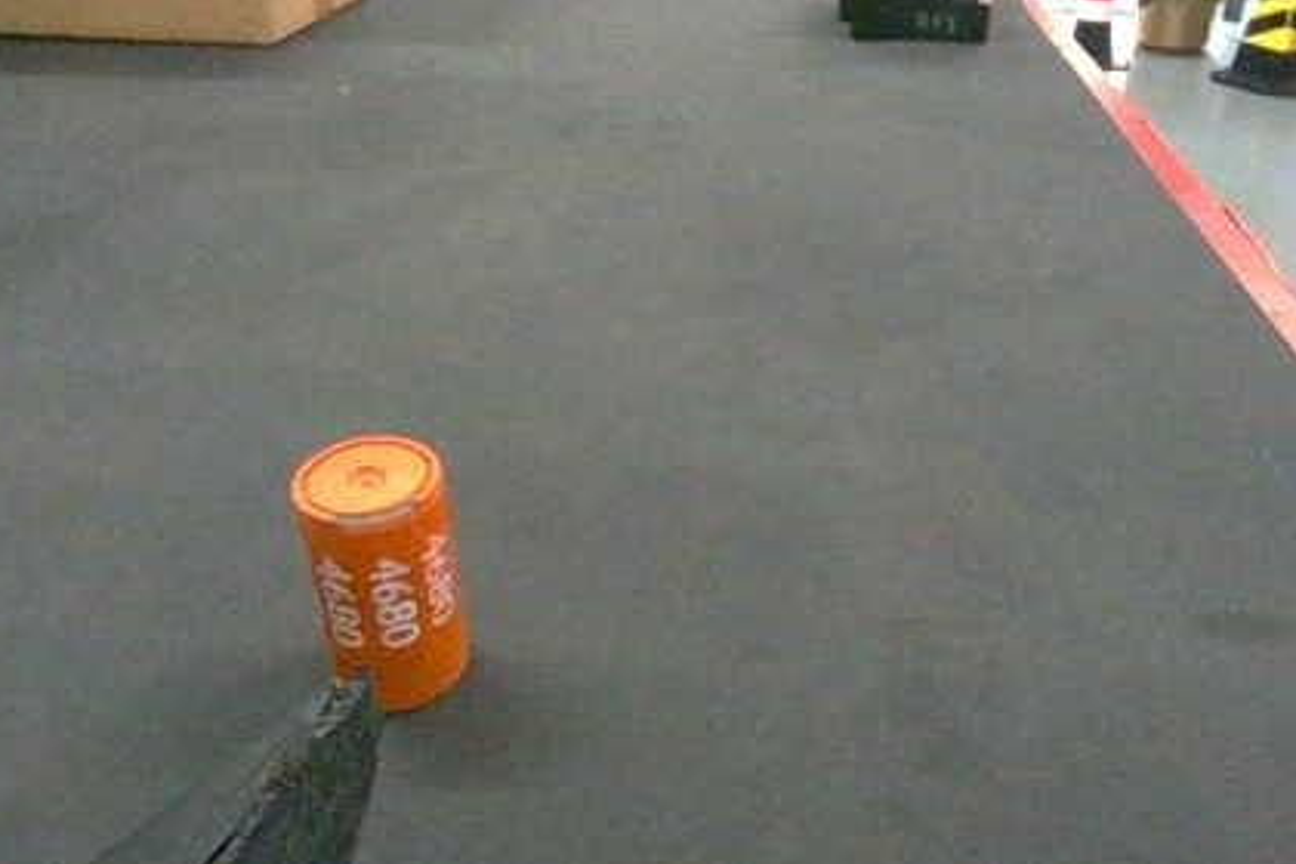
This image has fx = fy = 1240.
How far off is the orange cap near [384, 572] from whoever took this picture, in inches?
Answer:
Approx. 15.0 inches.
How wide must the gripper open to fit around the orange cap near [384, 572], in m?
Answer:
Approx. 0.044 metres.
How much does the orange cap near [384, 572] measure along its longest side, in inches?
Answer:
Approx. 3.6 inches.
